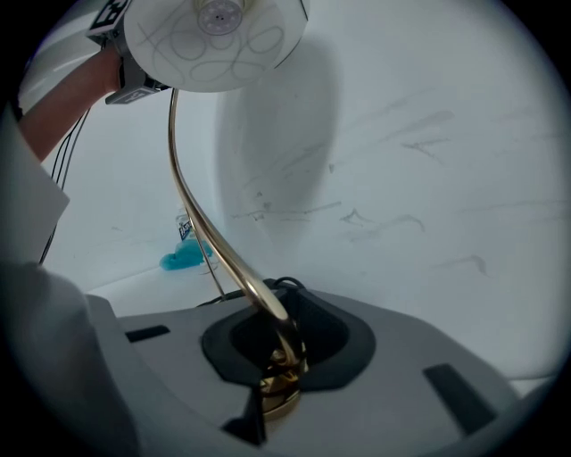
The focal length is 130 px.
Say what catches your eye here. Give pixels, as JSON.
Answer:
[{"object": "white wire-patterned shade", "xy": [214, 40]}]

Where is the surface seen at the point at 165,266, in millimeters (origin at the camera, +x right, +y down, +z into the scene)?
(-385, 125, 328)

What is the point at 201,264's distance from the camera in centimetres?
33.9

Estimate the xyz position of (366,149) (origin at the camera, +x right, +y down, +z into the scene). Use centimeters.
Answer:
(5.2, -5.1, 7.4)

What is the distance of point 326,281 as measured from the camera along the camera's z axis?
0.436 ft

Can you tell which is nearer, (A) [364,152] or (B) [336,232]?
(A) [364,152]

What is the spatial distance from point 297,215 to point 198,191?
45.0 cm

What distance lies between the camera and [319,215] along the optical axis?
11.9cm

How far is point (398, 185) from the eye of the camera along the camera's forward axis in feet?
0.217

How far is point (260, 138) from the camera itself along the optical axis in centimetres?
15.3

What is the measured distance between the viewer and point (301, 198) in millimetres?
131

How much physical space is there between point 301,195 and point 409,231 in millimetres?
94

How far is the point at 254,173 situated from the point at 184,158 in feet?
1.387

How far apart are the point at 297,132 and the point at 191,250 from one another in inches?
16.84

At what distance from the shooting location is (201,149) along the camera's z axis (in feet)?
1.309

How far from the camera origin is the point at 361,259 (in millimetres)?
97

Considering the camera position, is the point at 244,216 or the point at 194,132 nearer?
the point at 244,216

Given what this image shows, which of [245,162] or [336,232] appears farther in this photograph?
[245,162]
